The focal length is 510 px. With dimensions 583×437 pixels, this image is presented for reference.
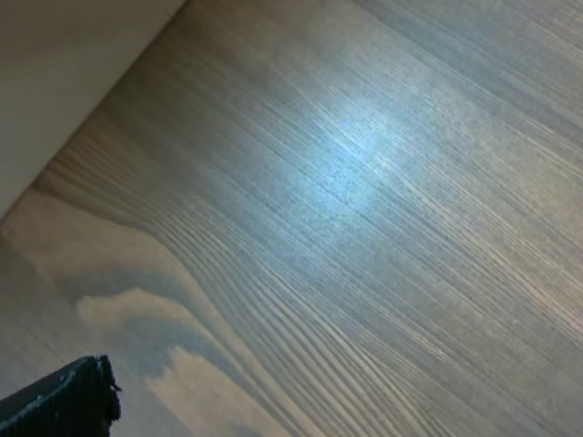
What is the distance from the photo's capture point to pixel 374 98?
0.443 meters

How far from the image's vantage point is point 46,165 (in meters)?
0.526

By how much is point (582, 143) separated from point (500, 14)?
13.3cm

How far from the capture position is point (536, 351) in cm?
38.7

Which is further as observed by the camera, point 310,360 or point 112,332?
point 112,332

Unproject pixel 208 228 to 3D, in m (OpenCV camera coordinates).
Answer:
(-0.073, 0.009, 0.474)

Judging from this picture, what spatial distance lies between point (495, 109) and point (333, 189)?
155 millimetres

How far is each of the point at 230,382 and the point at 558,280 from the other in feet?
0.950

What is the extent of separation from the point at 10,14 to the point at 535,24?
0.413 m

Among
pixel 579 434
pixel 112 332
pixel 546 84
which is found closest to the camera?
pixel 579 434

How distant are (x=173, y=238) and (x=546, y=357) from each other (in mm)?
336

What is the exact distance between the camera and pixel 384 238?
1.408 feet

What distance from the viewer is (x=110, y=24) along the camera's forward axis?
1.505 ft

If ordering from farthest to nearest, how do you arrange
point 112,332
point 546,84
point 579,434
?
point 112,332 > point 546,84 > point 579,434

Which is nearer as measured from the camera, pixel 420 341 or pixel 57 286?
pixel 420 341

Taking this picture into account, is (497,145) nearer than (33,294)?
Yes

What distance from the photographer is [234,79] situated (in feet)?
1.577

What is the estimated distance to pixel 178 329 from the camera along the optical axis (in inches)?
18.66

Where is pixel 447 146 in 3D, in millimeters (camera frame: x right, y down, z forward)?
(133, -61, 422)

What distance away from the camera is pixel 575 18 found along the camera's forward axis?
402 millimetres

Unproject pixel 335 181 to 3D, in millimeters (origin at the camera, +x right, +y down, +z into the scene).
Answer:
(40, -32, 445)

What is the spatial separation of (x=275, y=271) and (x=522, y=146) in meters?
0.236

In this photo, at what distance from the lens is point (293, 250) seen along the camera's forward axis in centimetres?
45.0
